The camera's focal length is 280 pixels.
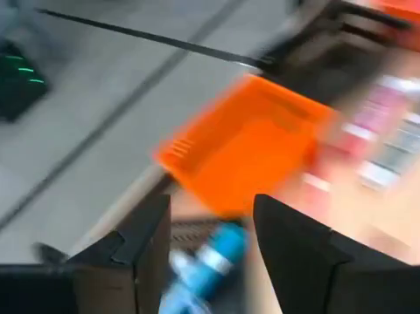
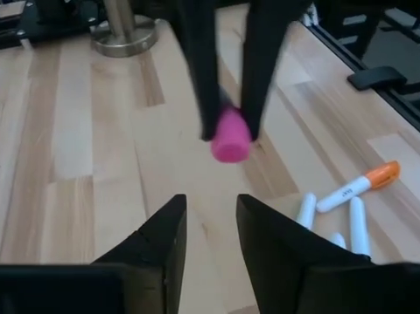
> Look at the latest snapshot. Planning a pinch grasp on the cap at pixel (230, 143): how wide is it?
In reality, the cap at pixel (230, 143) is 0.012 metres wide.
